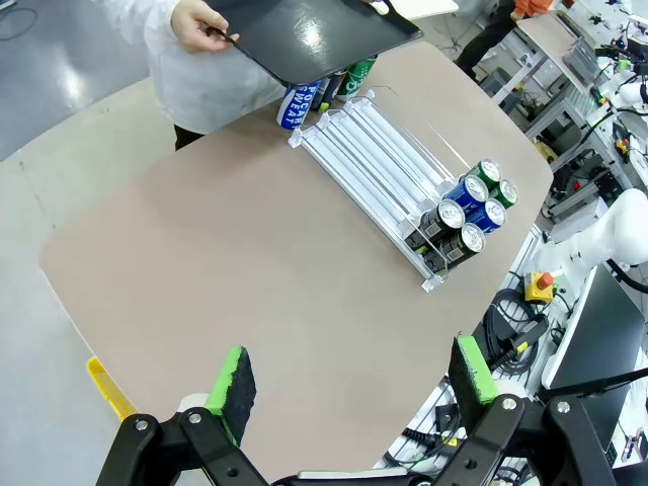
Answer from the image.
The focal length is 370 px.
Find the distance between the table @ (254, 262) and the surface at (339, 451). Roughly 0.315 m.
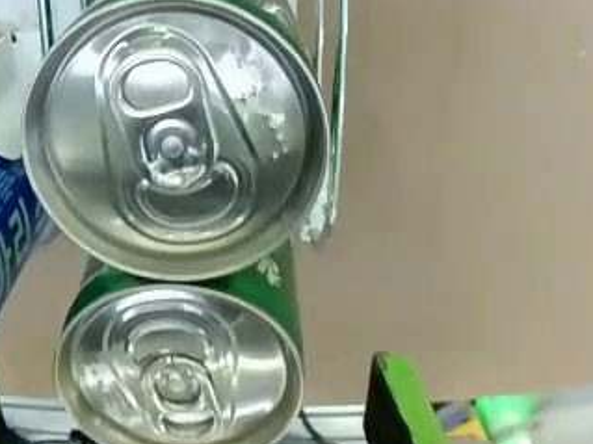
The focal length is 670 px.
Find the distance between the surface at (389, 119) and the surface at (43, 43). Roughly 0.135 m.
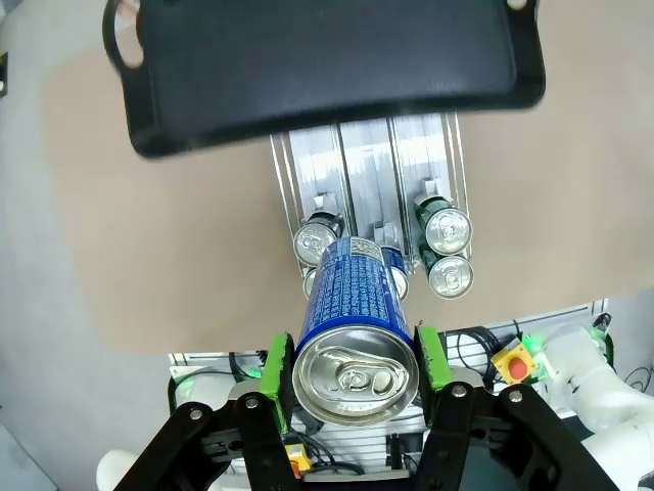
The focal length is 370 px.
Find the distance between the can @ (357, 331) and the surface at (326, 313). Roughly 0.018 m.
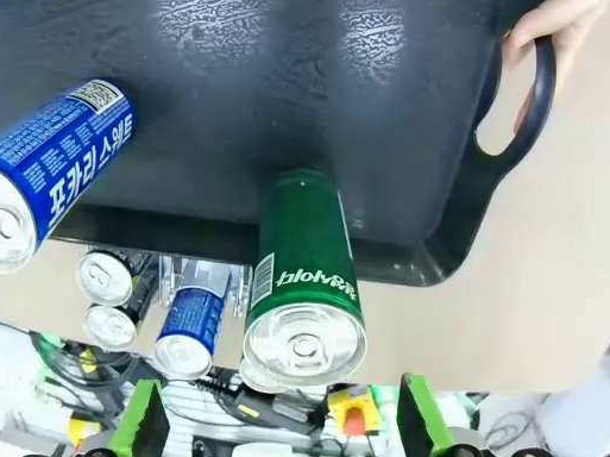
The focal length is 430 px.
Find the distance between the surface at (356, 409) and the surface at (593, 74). Roughly 0.609 m.
